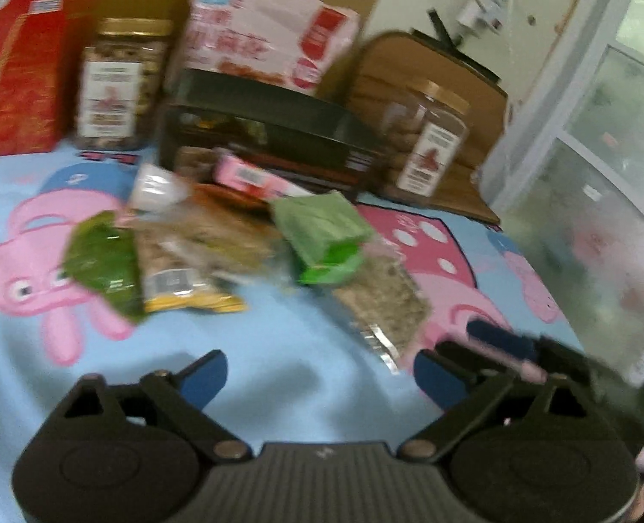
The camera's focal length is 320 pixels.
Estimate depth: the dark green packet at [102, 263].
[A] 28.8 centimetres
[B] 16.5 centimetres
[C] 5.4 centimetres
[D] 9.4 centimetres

B

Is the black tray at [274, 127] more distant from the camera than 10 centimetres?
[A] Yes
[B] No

A

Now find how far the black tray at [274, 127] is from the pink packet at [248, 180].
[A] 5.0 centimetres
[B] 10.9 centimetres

A

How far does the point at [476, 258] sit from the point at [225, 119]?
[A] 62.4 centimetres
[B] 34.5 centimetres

B

